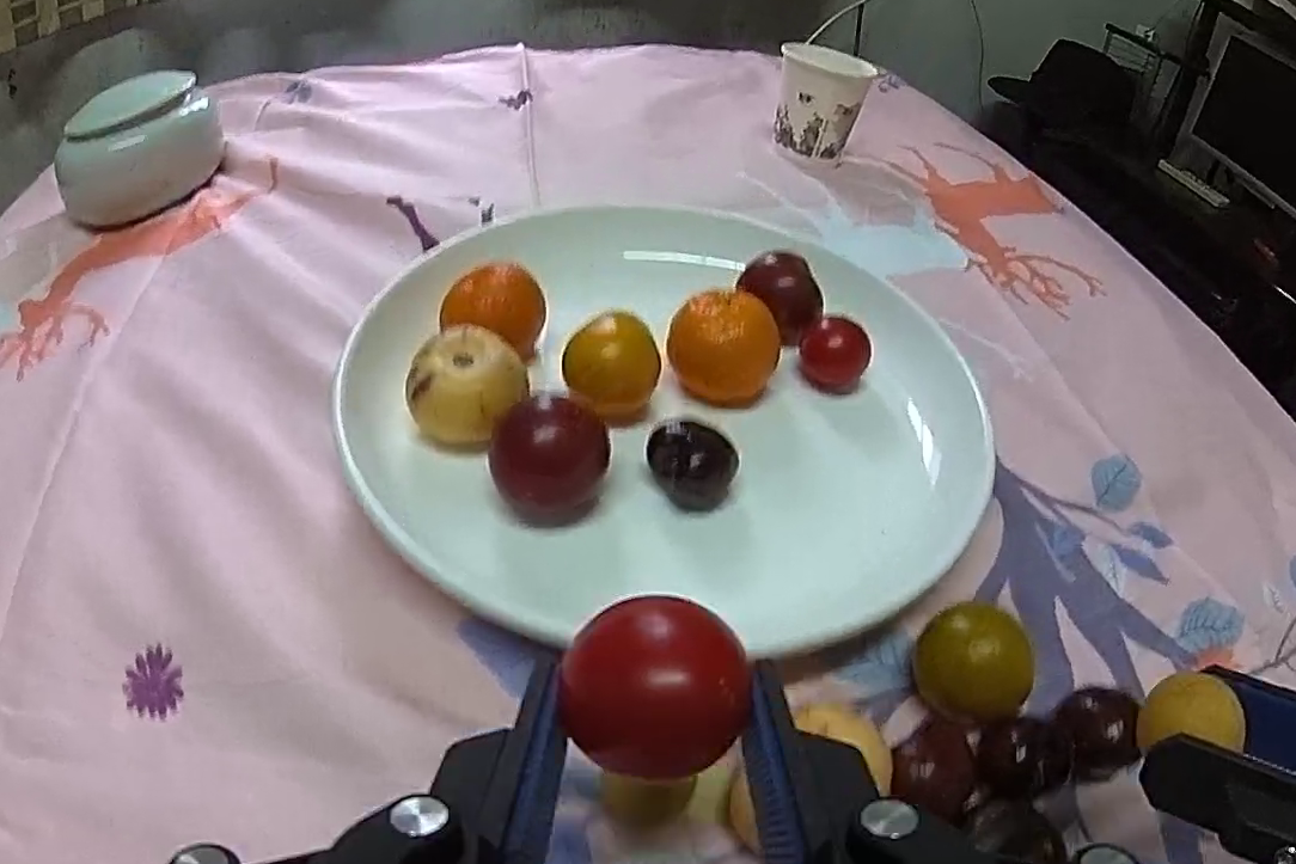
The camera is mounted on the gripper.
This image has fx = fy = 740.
(1) Find the true width of the red tomato.
[A] 10 cm [B] 3 cm [C] 20 cm [D] 6 cm
Solution: [B]
(2) The red tomato located at (656, 686) to the pink leaf-print cloth located at (52, 498), how far?
[A] 20 cm [B] 29 cm [C] 13 cm
Solution: [B]
(3) If I'm looking through this camera, how far away is the red tomato?
[A] 2 cm [B] 10 cm [C] 5 cm
Solution: [B]
(4) How far back from the lens is the pink leaf-print cloth?
[A] 14 cm [B] 24 cm [C] 8 cm
Solution: [B]
